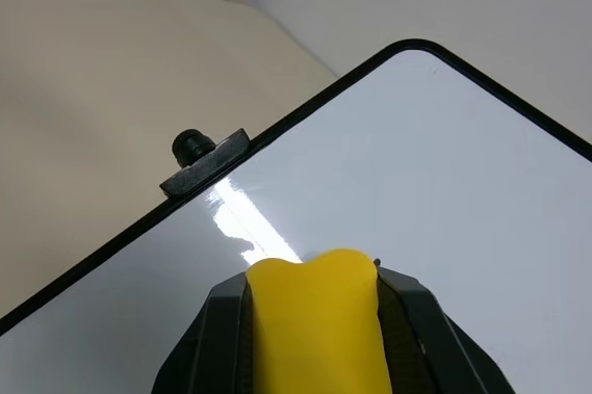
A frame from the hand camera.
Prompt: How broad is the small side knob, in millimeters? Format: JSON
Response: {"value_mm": 12}

